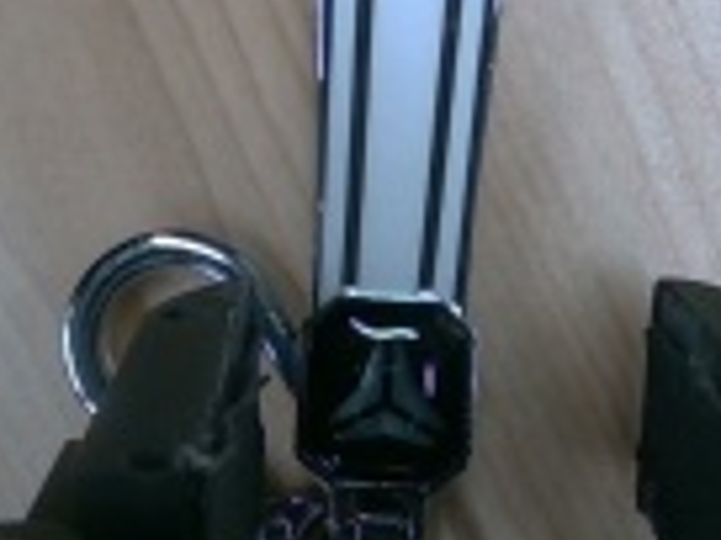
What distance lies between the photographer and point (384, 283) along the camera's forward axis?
10.9 centimetres

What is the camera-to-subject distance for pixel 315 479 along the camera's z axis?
0.360 ft

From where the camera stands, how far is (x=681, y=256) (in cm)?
11.4

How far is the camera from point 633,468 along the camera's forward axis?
0.379 feet

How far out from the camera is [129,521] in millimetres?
70

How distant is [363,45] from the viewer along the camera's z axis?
0.102 metres

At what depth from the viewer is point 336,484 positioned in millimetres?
112

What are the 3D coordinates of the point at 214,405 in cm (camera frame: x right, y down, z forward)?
(-1.0, 0.9, 7.8)

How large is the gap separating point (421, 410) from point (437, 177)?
22 millimetres

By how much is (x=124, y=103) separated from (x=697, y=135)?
0.187 feet

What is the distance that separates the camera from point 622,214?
0.114 metres

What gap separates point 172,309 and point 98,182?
1.03 inches

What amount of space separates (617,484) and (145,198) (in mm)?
56

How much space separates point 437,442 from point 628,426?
0.020m

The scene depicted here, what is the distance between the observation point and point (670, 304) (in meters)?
0.103

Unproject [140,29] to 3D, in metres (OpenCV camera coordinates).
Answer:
(-0.022, -0.024, 0.117)

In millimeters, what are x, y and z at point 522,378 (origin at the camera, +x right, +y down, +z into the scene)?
(16, 11, 116)
